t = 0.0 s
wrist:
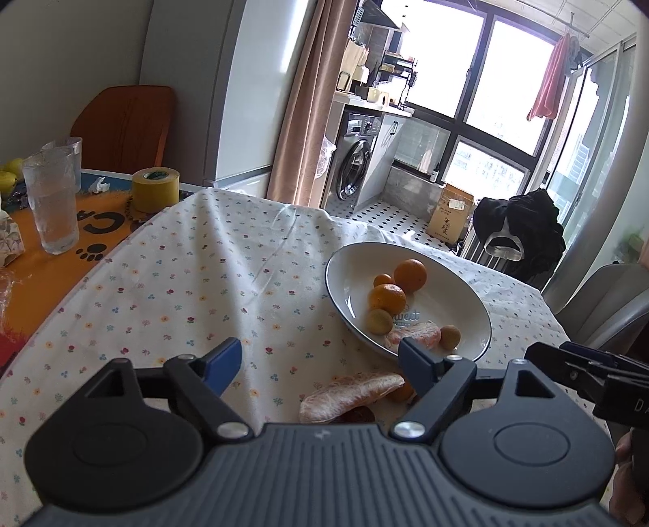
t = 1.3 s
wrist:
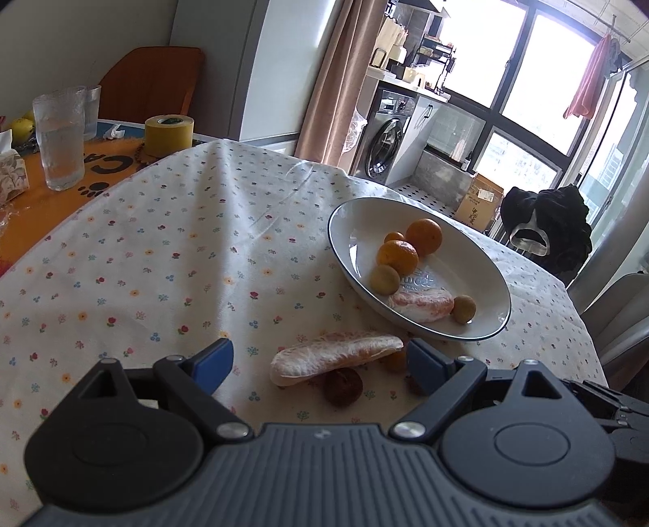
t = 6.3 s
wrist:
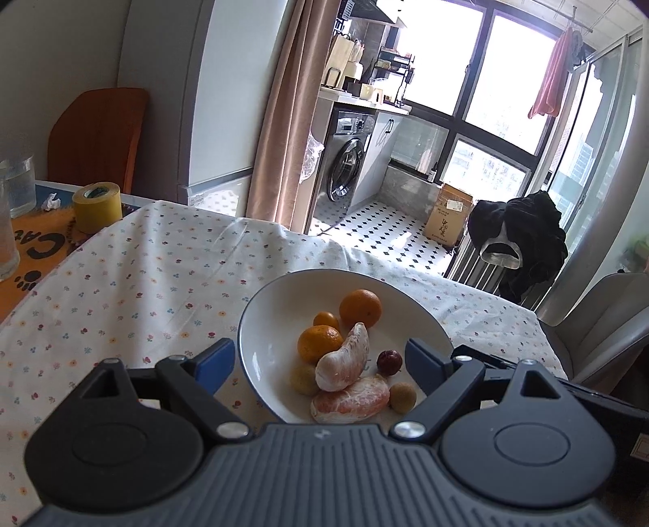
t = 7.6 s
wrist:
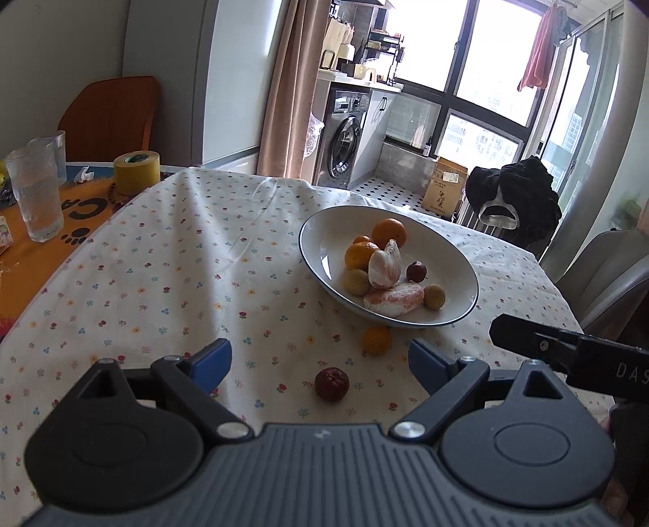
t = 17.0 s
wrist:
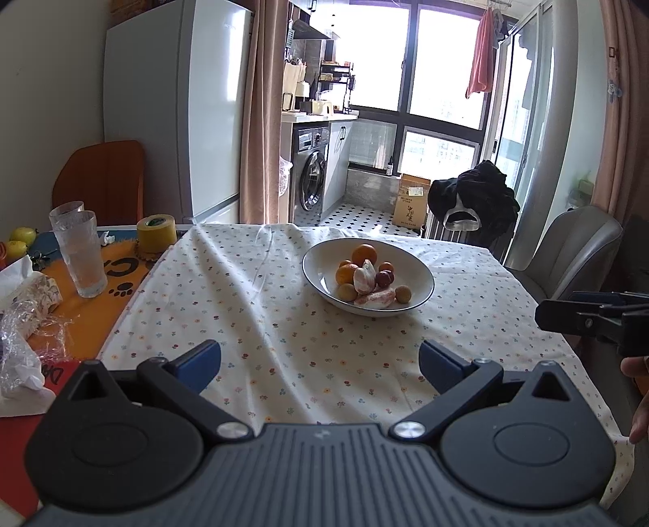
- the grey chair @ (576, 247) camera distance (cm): 91.0
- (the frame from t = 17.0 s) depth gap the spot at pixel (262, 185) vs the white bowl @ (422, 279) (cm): 86.6
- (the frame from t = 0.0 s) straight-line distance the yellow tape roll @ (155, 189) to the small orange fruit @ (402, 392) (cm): 41.9
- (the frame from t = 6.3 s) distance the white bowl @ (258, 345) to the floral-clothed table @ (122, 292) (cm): 16.8
